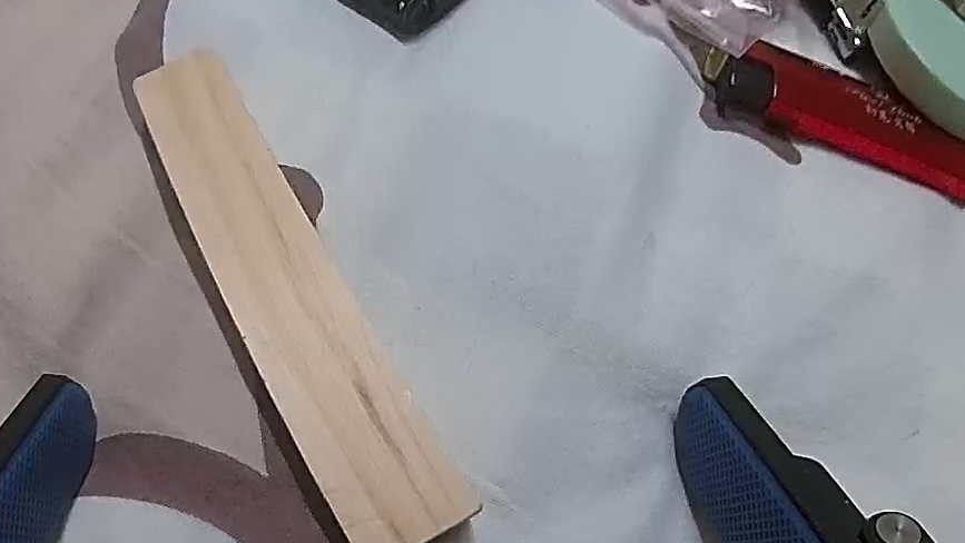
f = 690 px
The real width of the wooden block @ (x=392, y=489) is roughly 17 millimeters.
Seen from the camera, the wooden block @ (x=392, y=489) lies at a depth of 84 millimeters.
